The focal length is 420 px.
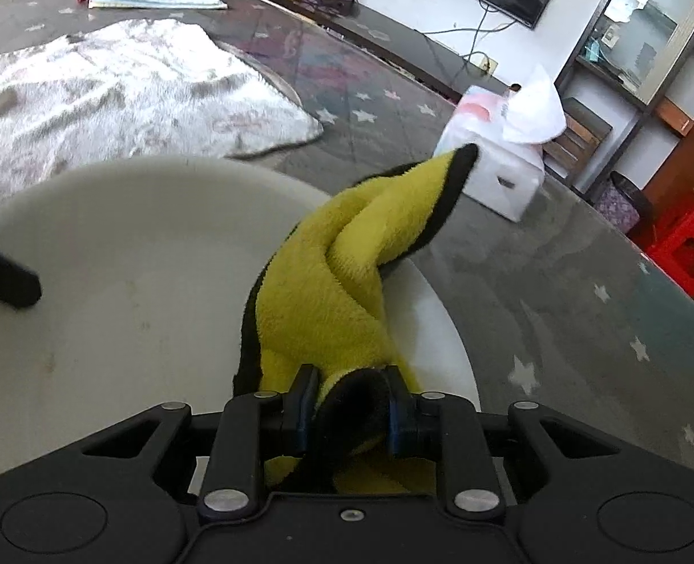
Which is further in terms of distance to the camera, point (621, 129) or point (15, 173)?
point (621, 129)

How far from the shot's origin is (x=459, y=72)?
1818 mm

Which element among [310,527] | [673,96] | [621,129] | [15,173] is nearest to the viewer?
[310,527]

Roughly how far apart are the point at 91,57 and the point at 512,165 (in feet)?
1.30

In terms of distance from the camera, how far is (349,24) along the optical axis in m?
1.80

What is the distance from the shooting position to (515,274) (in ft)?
0.96

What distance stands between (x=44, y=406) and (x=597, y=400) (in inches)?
12.12

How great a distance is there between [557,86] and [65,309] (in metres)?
1.84

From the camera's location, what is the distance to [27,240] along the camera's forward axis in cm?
15.2

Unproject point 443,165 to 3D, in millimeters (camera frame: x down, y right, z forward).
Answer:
(-43, 35, 151)

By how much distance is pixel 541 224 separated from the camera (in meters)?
0.35

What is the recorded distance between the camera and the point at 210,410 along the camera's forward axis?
162 millimetres

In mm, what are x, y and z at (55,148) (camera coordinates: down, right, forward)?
(-89, -199, 230)

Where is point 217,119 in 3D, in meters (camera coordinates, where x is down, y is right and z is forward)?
(-0.125, -0.101, 0.302)

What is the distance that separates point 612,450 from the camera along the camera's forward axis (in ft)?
0.20

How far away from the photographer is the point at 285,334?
0.457 ft

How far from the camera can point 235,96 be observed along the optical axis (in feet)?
1.09

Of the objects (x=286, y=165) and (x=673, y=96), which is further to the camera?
(x=673, y=96)

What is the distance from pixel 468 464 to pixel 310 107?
0.34m

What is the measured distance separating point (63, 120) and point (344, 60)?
328mm

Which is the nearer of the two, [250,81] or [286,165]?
[286,165]

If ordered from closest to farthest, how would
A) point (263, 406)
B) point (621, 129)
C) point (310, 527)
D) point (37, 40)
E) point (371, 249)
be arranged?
point (310, 527)
point (263, 406)
point (371, 249)
point (37, 40)
point (621, 129)

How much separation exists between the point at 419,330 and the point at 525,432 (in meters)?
0.11
